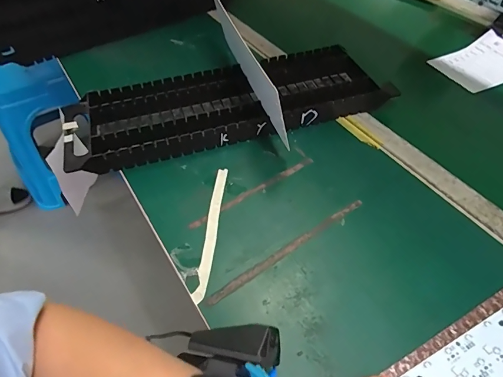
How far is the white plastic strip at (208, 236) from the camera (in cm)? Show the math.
Opposite edges: (225, 168), (195, 304)
Actual size ~ 15.4 cm
Apparent size = sqrt((225 - 195)**2 + (304 - 168)**2) = 139 px
Focal length ~ 360 px
Distance from the camera = focal length * actual size / apparent size = 360 * 15.4 / 139 = 39.9 cm
